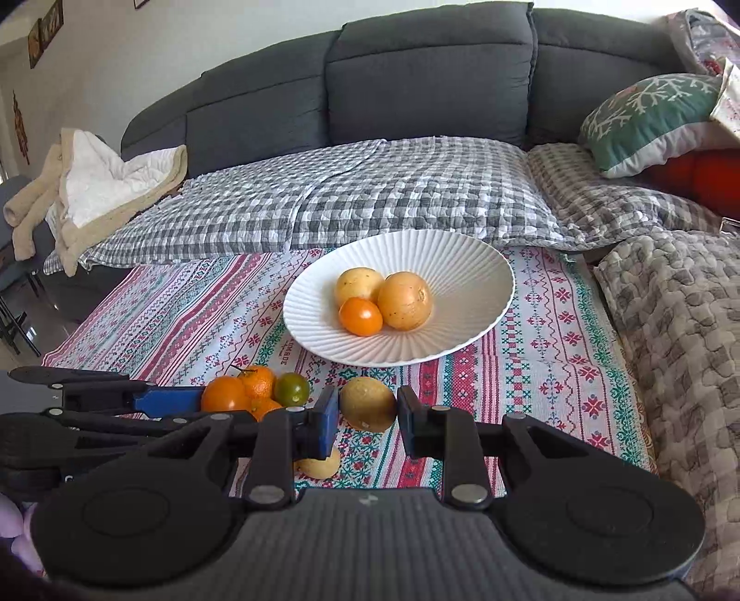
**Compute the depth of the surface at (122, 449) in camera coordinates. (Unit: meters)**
0.094 meters

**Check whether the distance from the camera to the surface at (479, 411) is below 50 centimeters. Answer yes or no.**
yes

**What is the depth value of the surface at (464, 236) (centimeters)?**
35.6 centimeters

